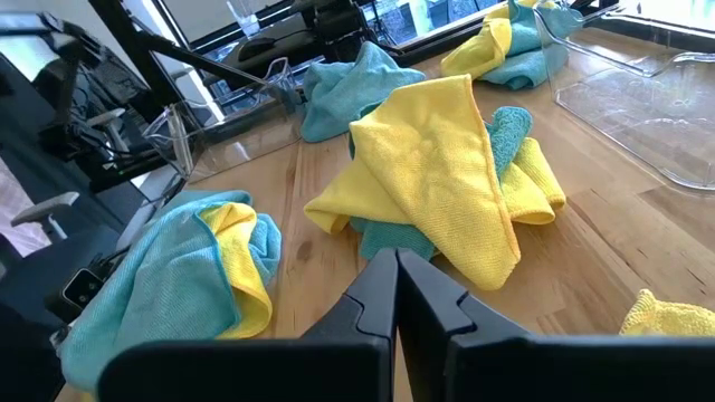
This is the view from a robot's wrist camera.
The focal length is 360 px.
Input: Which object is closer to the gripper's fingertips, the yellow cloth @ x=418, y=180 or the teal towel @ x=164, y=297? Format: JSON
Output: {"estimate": "yellow cloth"}
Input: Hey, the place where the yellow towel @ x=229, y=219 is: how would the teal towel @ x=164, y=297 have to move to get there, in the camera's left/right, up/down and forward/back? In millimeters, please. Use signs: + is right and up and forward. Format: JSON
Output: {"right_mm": 25, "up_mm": 59, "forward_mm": 72}
